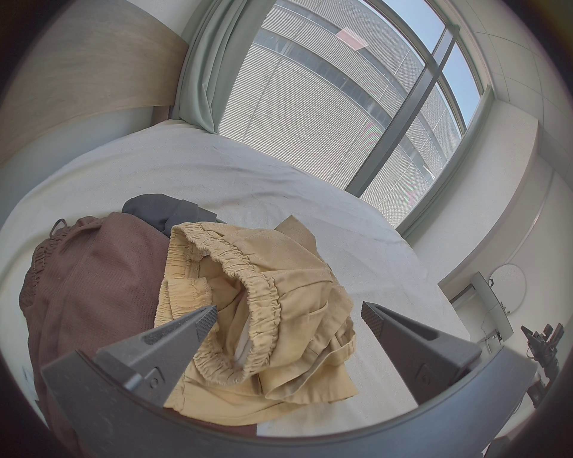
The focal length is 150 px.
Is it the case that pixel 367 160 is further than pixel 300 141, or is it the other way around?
pixel 367 160

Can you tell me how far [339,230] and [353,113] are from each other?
1082 mm

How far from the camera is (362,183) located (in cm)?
132.1

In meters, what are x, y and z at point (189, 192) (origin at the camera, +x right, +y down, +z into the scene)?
(-0.216, -0.083, 0.307)

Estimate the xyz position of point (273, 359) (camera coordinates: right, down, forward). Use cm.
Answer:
(-1.1, 10.7, 10.4)

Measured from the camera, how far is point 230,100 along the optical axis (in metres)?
0.802

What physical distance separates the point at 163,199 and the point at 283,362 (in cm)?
26.8

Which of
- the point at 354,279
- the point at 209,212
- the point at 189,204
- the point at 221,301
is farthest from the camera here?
the point at 354,279

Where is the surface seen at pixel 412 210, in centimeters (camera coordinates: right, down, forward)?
(157.4, -24.1, 159.0)

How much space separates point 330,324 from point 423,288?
0.737 meters

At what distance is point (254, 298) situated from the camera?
10.2 cm

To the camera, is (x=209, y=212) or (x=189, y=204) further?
(x=209, y=212)

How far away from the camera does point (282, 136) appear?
1033 millimetres

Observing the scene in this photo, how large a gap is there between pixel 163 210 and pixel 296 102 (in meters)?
1.131

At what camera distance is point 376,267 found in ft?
1.593

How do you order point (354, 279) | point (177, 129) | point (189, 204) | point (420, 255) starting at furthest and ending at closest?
1. point (420, 255)
2. point (177, 129)
3. point (354, 279)
4. point (189, 204)

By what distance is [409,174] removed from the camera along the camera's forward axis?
4.440 ft

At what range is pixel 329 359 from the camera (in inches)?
5.39

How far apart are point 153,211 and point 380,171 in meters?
1.639

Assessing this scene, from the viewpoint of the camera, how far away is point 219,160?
51.8 centimetres

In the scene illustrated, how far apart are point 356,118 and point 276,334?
1.469m

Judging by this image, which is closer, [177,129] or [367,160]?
[177,129]

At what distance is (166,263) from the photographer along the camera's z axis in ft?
0.479
